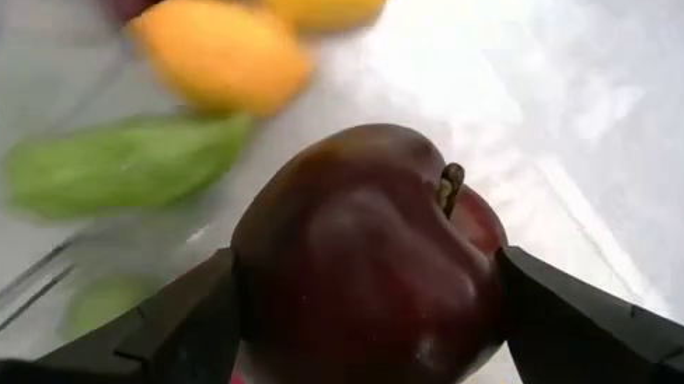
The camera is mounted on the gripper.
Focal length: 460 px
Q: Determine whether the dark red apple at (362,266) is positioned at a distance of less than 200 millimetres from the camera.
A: yes
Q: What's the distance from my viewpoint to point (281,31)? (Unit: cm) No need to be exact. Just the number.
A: 21
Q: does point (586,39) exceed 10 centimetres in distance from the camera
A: yes
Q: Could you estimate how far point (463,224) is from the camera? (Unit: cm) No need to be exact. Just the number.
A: 10
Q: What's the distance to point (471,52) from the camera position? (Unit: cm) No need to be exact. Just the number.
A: 24
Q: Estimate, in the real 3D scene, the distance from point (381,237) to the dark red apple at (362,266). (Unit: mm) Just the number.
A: 7
